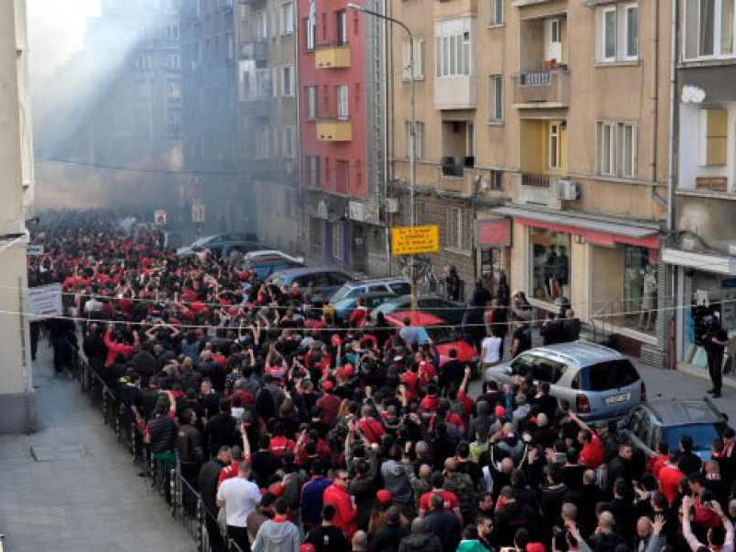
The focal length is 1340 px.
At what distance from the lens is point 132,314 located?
28.4 m

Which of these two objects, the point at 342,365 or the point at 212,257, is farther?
the point at 212,257

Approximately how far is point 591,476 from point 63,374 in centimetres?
1747

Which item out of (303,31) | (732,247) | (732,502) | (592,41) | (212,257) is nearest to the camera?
(732,502)

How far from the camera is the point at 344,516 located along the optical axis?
13.5 meters

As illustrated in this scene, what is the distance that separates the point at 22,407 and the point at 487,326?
33.0 feet

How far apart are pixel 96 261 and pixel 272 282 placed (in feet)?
29.8

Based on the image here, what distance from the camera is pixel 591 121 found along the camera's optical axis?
102 ft

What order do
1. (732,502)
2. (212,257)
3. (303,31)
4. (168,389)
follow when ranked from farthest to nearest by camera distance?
(303,31)
(212,257)
(168,389)
(732,502)

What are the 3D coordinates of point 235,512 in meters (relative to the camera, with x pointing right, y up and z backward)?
(-1.44, -2.58, -14.55)

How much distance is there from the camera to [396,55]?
143ft

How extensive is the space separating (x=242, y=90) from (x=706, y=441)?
4995cm

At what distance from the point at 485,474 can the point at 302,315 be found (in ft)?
42.6

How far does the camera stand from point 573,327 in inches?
1052

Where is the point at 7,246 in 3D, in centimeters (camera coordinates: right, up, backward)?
(-612, 51, -2271)

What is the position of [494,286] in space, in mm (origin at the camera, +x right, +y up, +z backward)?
(3408, -285, -36034)

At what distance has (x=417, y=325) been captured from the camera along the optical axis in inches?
1097

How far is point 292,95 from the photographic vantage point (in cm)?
5747

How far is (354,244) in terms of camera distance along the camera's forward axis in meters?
50.0

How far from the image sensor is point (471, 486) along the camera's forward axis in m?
14.1

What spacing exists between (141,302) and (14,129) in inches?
256

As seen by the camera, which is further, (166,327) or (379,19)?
(379,19)

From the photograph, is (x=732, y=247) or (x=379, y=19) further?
(x=379, y=19)
